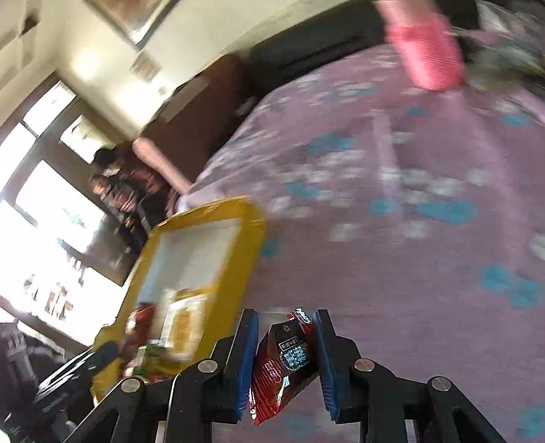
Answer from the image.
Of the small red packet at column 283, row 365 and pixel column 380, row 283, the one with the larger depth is pixel column 380, row 283.
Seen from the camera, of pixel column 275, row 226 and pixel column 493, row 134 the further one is pixel column 275, row 226.
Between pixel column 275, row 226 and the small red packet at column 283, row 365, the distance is twenty-one centimetres.
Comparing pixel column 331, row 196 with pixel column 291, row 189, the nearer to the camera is pixel column 331, row 196.
